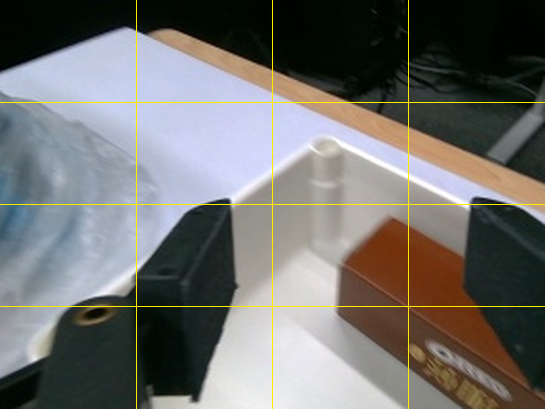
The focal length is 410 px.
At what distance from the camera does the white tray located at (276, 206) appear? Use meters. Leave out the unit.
0.253

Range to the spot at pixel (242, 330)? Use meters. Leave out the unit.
0.261

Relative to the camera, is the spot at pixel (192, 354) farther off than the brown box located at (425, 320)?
no

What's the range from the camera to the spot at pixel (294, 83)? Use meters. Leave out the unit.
0.503

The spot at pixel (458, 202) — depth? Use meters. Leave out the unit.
0.211

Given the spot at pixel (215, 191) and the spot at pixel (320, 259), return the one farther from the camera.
spot at pixel (215, 191)

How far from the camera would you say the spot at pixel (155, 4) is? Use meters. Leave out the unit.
1.270

